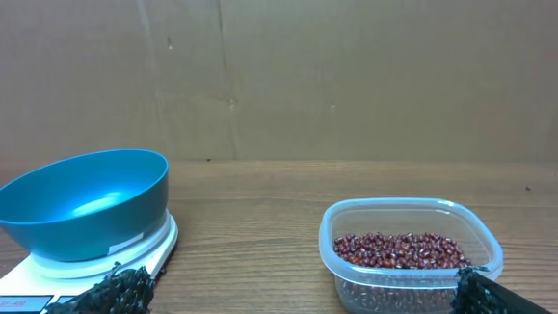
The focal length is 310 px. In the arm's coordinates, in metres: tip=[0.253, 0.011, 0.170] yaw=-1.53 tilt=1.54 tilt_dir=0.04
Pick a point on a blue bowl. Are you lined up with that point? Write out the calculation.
Blue bowl: pixel (80, 217)
Spot straight below the gripper: below the image
Offset right in the image ≈ -0.206 m
Offset up in the image ≈ 0.160 m
Image right, in the arm's axes = (cos(yaw), sin(yaw)) = (cos(-1.53), sin(-1.53)) = (0.041, -0.999)
Image up, in the arm's axes = (-sin(yaw), cos(yaw)) = (0.999, 0.041)
Move = offset right · image right + offset up · image up = -0.206 · (0.041, -0.999) + 0.160 · (0.999, 0.041) = (0.151, 0.212) m
Target = tip + move = (0.253, 0.011) + (0.151, 0.212) = (0.404, 0.223) m
Distance to move = √(0.151² + 0.212²) = 0.260 m
Lined up (within 0.02 m)? 0.260 ≥ 0.02, so no
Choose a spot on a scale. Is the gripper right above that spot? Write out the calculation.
Scale: pixel (43, 282)
Spot straight below the gripper: below the image
Offset right in the image ≈ -0.270 m
Offset up in the image ≈ 0.158 m
Image right, in the arm's axes = (cos(yaw), sin(yaw)) = (cos(-1.53), sin(-1.53)) = (0.041, -0.999)
Image up, in the arm's axes = (-sin(yaw), cos(yaw)) = (0.999, 0.041)
Move = offset right · image right + offset up · image up = -0.270 · (0.041, -0.999) + 0.158 · (0.999, 0.041) = (0.147, 0.276) m
Target = tip + move = (0.253, 0.011) + (0.147, 0.276) = (0.400, 0.287) m
Distance to move = √(0.147² + 0.276²) = 0.313 m
Lined up (within 0.02 m)? 0.313 ≥ 0.02, so no
